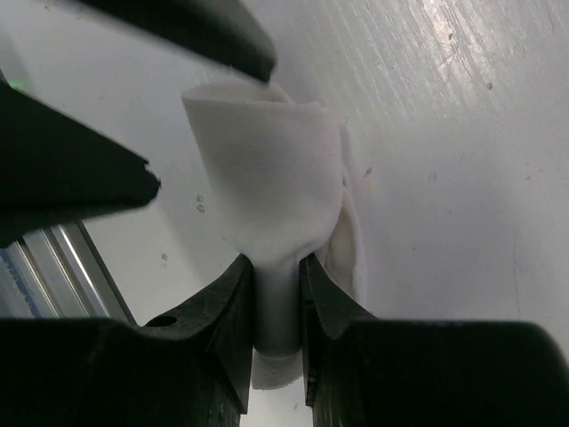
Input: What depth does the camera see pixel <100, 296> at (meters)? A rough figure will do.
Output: Its depth is about 0.22 metres.
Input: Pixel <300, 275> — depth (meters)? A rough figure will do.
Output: 0.12 metres.
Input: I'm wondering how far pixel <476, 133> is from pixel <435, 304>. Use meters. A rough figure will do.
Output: 0.07 metres or so.
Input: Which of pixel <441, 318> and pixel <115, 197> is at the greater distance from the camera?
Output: That's pixel <441, 318>.
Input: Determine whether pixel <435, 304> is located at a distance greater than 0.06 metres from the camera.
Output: yes
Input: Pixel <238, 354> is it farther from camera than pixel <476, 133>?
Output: no
